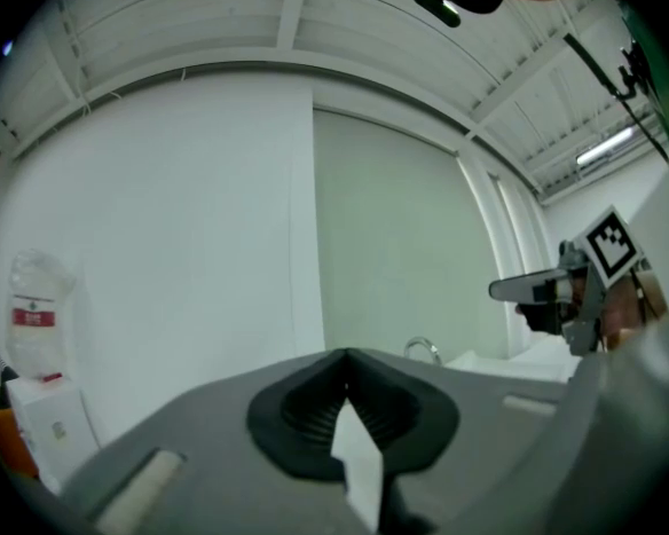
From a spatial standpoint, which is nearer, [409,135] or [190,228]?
[190,228]

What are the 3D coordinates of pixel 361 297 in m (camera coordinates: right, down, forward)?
(0.123, 0.137, 0.779)

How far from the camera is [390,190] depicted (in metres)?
1.01

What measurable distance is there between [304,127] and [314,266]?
0.74 metres

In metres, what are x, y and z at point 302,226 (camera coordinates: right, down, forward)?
(-0.116, -0.152, 0.619)

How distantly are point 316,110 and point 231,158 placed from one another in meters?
0.92

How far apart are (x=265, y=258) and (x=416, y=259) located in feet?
2.60

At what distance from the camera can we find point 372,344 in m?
0.74

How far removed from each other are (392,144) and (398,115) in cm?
36.4

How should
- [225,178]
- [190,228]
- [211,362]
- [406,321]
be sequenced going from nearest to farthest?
1. [211,362]
2. [190,228]
3. [225,178]
4. [406,321]

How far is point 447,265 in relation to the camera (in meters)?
1.00

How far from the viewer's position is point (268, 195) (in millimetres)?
609

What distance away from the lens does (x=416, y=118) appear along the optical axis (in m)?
1.19

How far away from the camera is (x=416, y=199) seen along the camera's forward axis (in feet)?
3.49

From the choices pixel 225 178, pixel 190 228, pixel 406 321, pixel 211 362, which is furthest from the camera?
pixel 406 321

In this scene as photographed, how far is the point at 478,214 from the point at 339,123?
146.8cm

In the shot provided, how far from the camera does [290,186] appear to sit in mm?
644

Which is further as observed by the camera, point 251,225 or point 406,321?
point 406,321

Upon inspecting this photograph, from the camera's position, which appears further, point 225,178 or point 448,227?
point 448,227

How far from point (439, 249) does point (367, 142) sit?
35.82 inches

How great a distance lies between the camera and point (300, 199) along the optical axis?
642mm

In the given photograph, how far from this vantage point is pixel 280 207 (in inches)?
24.02

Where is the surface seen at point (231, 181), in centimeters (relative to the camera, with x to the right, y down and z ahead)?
(-40.2, -33.6, 57.9)
